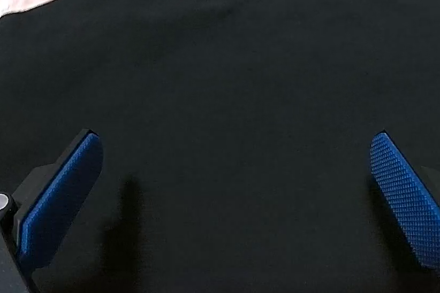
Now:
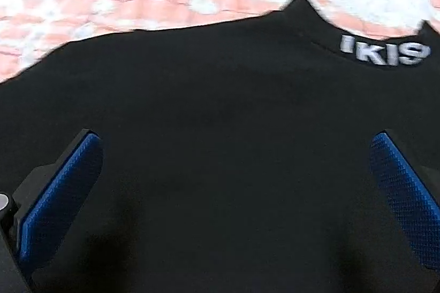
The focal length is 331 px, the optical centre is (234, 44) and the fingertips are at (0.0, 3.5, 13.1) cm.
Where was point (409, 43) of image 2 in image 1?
out of view
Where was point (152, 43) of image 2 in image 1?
[17, 21]
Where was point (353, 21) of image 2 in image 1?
out of view
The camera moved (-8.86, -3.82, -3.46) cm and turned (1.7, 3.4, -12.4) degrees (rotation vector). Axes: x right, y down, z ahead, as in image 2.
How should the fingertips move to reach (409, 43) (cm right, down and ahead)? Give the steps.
In image 1: out of view, so can't triangulate
Depth ≈ 24.4 cm
Right of the camera ≈ 14.4 cm
Down from the camera ≈ -0.2 cm
From the fingertips = (right, down, depth) - fingertips = (14.4, -0.2, 24.4) - (0.0, 3.5, 13.1) = (14.4, -3.7, 11.3) cm
Between the fingers? no
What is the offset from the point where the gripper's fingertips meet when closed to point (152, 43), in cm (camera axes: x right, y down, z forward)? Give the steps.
In image 1: (17, 21)
Lens distortion: too large to triangulate
Depth ≈ 20.1 cm
Right of the camera = (x - centre x) · depth / focal length = (152 - 234) · 20.1 / 331 = -5.0 cm
Down from the camera = (y - centre y) · depth / focal length = (43 - 44) · 20.1 / 331 = -0.1 cm
From the fingertips = (right, down, depth) - fingertips = (-5.0, -0.1, 20.1) - (0.0, 3.5, 13.1) = (-5.0, -3.6, 7.0) cm
Between the fingers? no
